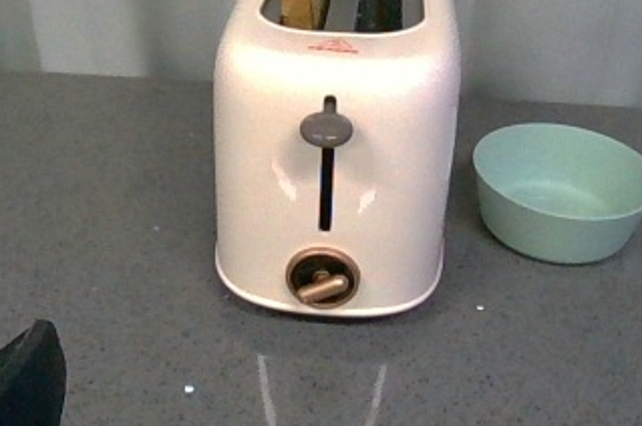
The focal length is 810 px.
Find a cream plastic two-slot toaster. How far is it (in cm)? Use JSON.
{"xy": [335, 115], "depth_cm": 36.6}
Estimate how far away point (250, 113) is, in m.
0.389
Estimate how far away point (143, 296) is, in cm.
47.7
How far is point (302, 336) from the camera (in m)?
0.451
